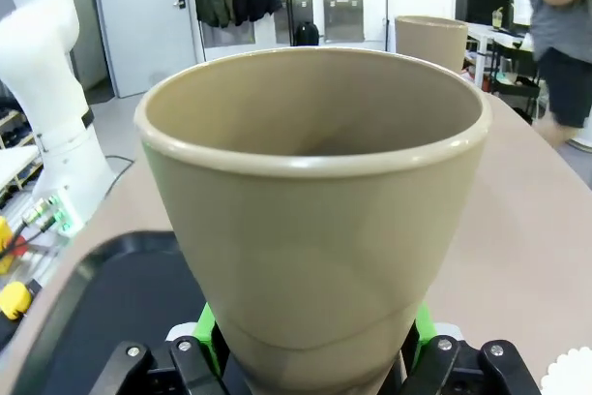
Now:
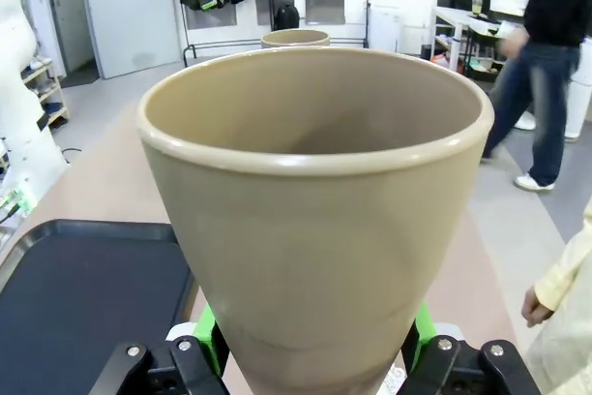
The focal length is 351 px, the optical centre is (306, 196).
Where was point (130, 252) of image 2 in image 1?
hidden
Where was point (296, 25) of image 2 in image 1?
[316, 43]
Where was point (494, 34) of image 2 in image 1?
[519, 47]
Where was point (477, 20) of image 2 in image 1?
[500, 34]
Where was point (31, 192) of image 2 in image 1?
[71, 202]
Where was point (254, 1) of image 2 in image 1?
[273, 18]
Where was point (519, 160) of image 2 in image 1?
hidden
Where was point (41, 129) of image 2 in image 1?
[86, 126]
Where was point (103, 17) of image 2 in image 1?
[119, 34]
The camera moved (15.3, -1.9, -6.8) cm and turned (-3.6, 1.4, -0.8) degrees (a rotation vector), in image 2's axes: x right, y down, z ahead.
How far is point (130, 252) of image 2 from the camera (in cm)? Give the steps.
Same point in image 1: hidden, so can't triangulate
Depth ~ 34.0 cm
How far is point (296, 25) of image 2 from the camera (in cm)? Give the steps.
Same point in image 1: (316, 43)
Lens distortion: too large to triangulate
Depth ~ 334.6 cm
